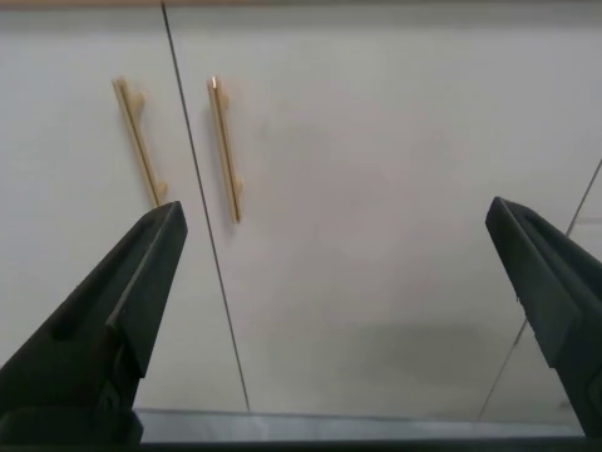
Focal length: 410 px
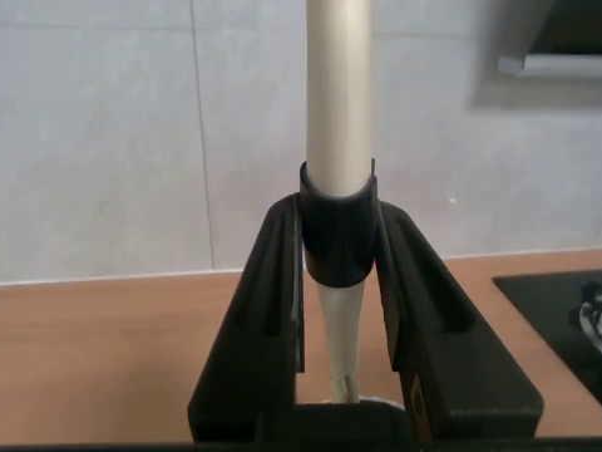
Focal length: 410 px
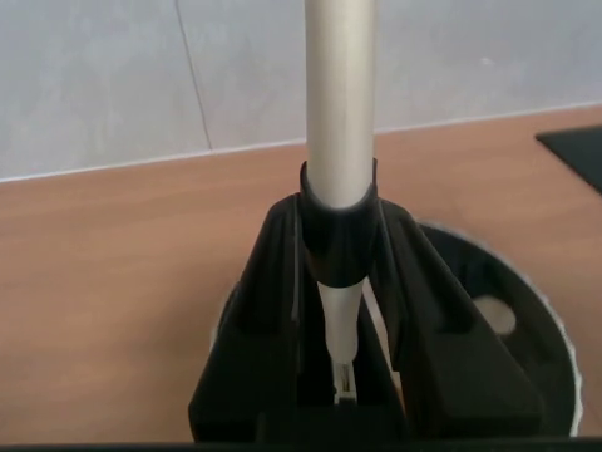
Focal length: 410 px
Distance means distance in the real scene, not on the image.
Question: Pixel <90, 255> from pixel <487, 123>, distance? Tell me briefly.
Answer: Looks like 639 mm.

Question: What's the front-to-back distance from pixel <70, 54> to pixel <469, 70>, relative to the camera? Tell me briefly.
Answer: Pixel <469, 70> is farther by 90 mm.

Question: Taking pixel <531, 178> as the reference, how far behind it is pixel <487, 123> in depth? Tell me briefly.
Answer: Approximately 125 mm.

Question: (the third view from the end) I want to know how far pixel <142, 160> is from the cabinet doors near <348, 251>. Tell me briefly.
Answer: Roughly 243 mm.

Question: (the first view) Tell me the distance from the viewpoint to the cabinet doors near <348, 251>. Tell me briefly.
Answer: Looks like 478 mm.

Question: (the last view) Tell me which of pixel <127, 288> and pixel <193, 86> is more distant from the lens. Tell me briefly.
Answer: Pixel <193, 86> sits farther back.

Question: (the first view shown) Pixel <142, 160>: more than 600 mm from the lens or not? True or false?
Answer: False.

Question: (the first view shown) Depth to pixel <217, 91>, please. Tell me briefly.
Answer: 357 mm, roughly.

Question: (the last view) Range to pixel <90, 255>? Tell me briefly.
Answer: Maybe 470 mm.

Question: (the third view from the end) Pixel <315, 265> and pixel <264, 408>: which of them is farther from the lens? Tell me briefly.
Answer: That's pixel <264, 408>.

